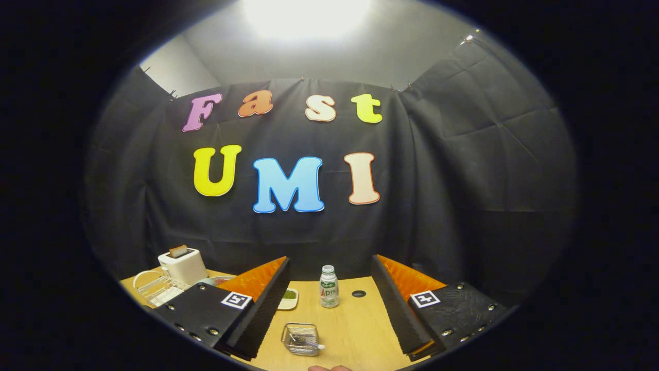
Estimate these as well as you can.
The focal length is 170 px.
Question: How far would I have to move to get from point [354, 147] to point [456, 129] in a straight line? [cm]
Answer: 55.8

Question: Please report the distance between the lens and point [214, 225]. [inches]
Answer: 26.8

